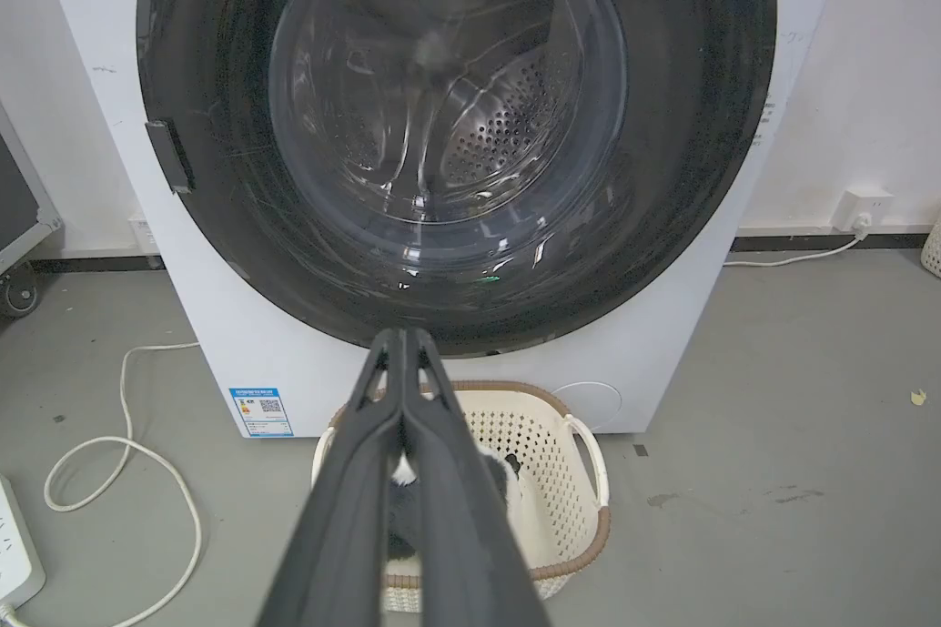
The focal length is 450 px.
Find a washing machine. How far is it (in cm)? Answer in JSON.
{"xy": [457, 166], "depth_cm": 44.5}
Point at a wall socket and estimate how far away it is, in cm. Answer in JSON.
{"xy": [865, 198], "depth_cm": 92.8}
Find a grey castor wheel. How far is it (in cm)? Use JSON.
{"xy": [15, 288], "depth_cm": 101.3}
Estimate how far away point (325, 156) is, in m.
0.429
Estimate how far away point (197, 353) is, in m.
0.887
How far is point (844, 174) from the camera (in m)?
0.930
